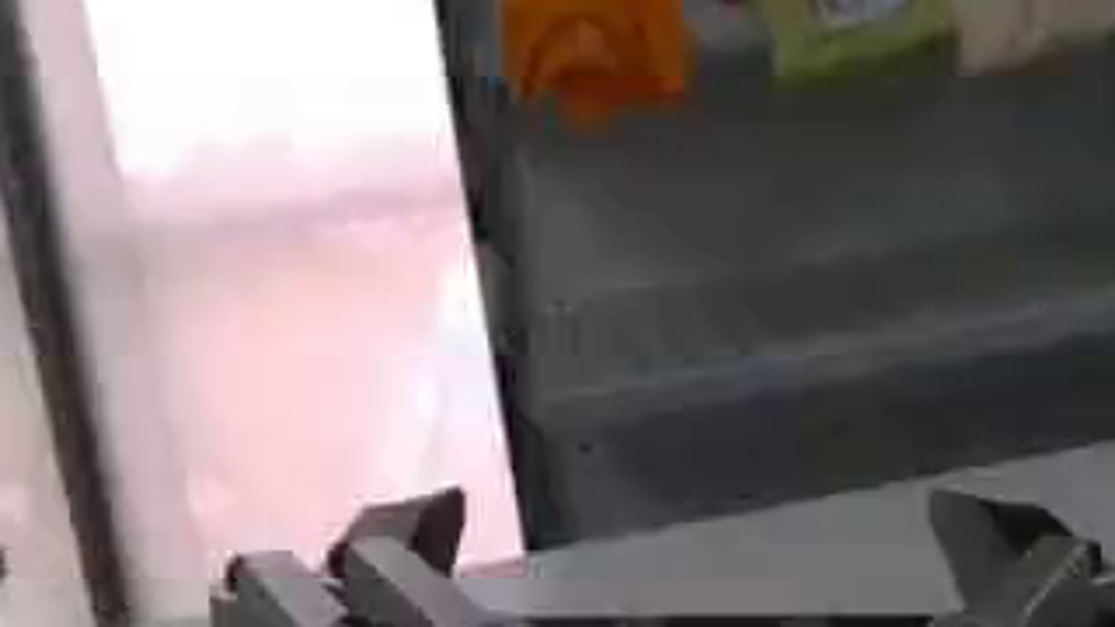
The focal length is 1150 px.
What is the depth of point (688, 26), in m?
1.166
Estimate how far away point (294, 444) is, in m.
1.762
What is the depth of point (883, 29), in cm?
116.4
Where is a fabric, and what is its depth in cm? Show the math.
Location: (594, 22)
Endpoints: (508, 54), (684, 29)
Size in pixels = √((684 − 508)² + (54 − 29)²) = 178 px
Physical size ≈ 17.7 cm
Distance from the camera = focal length × physical size / size in pixels = 1150 × 17.7 / 178 = 114.4 cm
